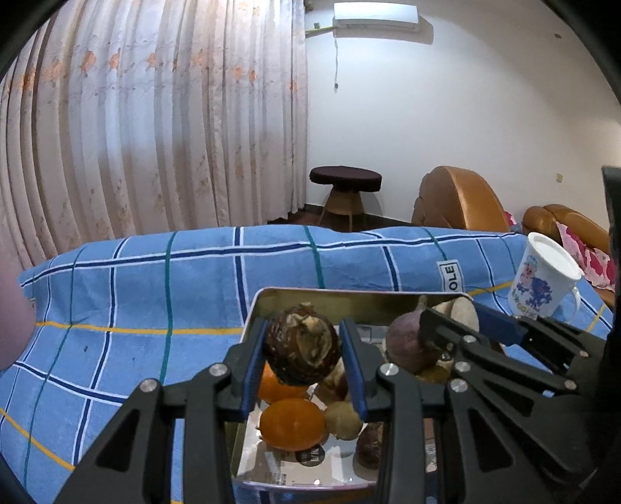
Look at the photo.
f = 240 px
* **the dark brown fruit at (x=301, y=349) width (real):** 3 centimeters.
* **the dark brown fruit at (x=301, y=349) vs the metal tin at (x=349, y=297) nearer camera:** The dark brown fruit.
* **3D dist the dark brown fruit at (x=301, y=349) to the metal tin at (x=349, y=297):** 11 centimeters.
